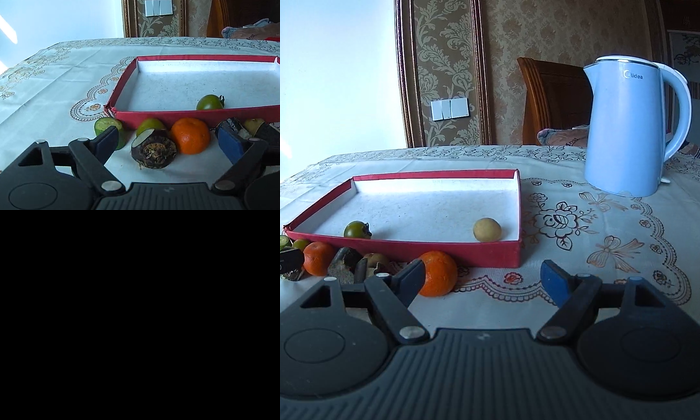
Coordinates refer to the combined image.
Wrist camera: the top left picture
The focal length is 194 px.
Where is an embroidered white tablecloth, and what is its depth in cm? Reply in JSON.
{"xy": [41, 96], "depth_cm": 31.5}
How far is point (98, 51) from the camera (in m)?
0.567
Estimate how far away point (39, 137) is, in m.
0.213
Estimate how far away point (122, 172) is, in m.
0.176
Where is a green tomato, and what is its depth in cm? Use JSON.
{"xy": [209, 102], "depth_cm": 23.9}
